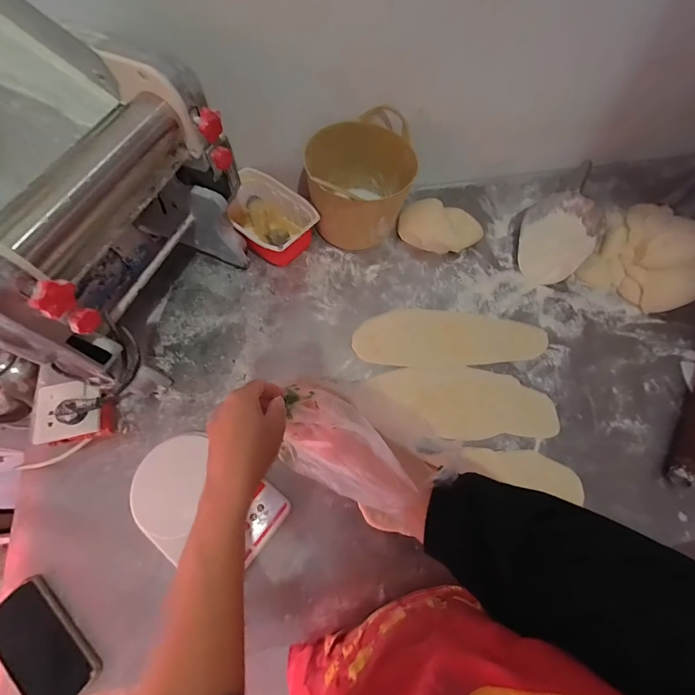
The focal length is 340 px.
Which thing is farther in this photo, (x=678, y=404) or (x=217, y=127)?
(x=678, y=404)

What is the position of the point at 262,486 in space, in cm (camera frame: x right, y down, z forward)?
(-12.6, 20.8, 51.2)

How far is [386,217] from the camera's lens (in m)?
0.65

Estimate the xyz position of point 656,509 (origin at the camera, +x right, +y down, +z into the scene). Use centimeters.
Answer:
(49.1, 25.8, 54.5)

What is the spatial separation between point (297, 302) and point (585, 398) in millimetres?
559

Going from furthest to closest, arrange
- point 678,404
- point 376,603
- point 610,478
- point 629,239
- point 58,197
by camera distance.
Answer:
point 629,239
point 678,404
point 610,478
point 376,603
point 58,197

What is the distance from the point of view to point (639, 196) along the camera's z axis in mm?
834

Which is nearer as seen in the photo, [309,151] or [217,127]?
[217,127]

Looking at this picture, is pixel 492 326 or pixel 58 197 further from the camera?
pixel 492 326

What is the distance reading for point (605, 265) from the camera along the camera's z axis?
71.9cm

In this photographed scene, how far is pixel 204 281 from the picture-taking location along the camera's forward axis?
683mm

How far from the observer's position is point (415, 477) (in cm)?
36.3

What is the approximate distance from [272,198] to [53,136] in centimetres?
38.3

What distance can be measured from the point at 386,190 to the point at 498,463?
1.923ft

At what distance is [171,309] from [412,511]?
55.9 centimetres

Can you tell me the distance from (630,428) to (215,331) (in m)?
0.76

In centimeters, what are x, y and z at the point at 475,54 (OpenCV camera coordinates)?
(29.2, -66.9, 78.4)

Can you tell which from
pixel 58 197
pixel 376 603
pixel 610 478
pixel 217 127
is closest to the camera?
pixel 58 197

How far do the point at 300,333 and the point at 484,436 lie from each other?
37.0 centimetres

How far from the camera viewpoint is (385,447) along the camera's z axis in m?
0.38

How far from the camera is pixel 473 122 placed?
2.768 feet

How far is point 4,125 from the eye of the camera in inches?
14.45

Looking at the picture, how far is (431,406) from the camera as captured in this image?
0.60 meters
